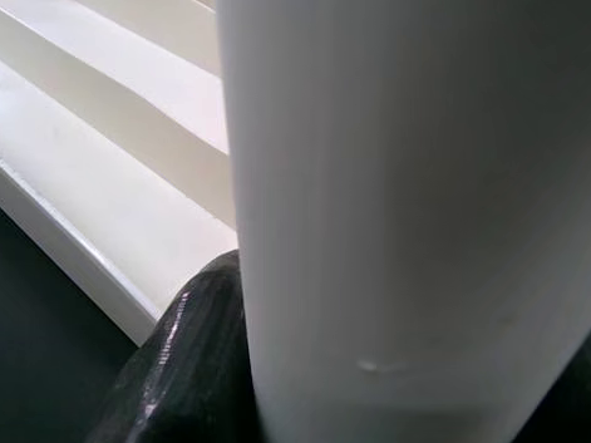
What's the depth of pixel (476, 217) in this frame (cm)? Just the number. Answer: 5.3
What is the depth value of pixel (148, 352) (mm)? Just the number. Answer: 62
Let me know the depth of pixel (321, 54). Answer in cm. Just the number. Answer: 4.8
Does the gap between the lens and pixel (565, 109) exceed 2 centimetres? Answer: yes
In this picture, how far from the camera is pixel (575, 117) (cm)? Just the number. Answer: 4.8
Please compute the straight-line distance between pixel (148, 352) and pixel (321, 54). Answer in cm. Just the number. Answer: 4.0
